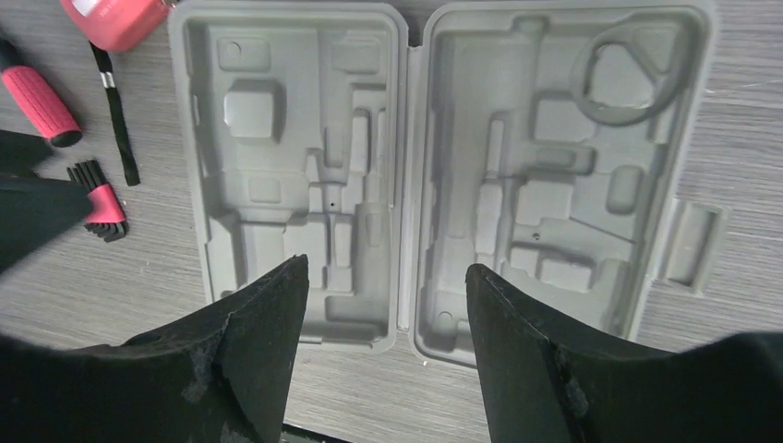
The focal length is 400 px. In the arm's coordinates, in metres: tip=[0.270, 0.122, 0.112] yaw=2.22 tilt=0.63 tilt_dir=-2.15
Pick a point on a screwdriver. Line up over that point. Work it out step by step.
Screwdriver: pixel (44, 110)
Spot straight below the gripper: (428, 205)
Offset right in the image ≈ -0.256 m
Offset up in the image ≈ 0.054 m
Image right, in the arm's axes = (cos(yaw), sin(yaw)) = (cos(2.22), sin(2.22)) = (-0.605, 0.797)
Image up, in the arm's axes = (-sin(yaw), cos(yaw)) = (-0.797, -0.605)
Move = offset right · image right + offset up · image up = -0.256 · (-0.605, 0.797) + 0.054 · (-0.797, -0.605) = (0.112, -0.237) m
Goal = tip + move = (0.270, 0.122) + (0.112, -0.237) = (0.382, -0.115) m
Distance to move = √(0.112² + (-0.237)²) = 0.262 m
Already lined up (within 0.02 m)? 0.262 ≥ 0.02, so no
